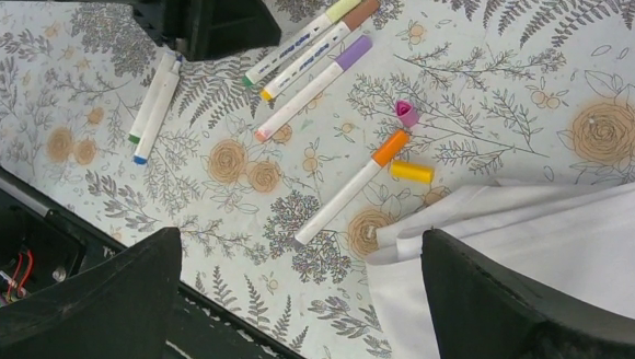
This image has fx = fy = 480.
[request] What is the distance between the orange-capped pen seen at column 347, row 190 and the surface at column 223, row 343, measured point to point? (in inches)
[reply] approx. 6.5 inches
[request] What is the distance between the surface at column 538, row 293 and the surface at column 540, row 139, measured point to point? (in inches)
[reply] approx. 10.5 inches
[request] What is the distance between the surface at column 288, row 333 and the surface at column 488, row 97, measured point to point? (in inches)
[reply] approx. 9.2 inches
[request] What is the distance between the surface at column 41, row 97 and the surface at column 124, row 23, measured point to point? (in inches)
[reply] approx. 5.3 inches
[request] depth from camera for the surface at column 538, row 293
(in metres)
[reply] approx. 0.093 metres
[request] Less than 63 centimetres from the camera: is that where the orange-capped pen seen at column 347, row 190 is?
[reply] yes
